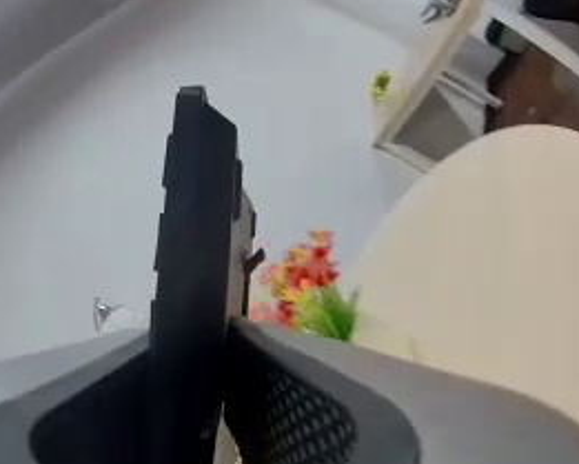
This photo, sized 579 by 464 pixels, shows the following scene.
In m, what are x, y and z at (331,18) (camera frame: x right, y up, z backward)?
(0.407, 1.635, -2.348)

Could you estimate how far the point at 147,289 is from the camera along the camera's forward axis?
4.352 ft

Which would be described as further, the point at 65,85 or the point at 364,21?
the point at 364,21

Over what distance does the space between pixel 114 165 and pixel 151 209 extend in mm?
309

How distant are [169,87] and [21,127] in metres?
0.876

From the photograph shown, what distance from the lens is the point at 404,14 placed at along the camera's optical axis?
2325 mm

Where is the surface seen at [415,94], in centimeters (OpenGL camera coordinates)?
(62.2, 61.7, -151.5)

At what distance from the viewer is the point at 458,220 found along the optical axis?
45.6cm

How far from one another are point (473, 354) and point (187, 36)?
7.390 feet

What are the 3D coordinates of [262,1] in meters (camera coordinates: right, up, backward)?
(-0.130, 1.780, -2.234)

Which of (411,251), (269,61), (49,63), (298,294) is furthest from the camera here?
(269,61)

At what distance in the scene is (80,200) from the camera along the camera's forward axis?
1.343 m

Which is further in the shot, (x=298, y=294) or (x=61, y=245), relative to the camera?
(x=61, y=245)

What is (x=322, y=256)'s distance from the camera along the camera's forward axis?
37.9cm

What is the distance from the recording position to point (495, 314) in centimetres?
29.2

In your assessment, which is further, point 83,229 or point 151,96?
point 151,96

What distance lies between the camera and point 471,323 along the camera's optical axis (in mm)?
319

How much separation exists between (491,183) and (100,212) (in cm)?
144.5

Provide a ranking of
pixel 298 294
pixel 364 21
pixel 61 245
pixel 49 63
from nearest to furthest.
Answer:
pixel 298 294, pixel 61 245, pixel 49 63, pixel 364 21

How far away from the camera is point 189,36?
6.191ft

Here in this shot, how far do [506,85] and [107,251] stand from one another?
2904 millimetres

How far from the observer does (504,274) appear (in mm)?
309

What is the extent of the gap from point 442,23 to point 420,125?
2.641ft
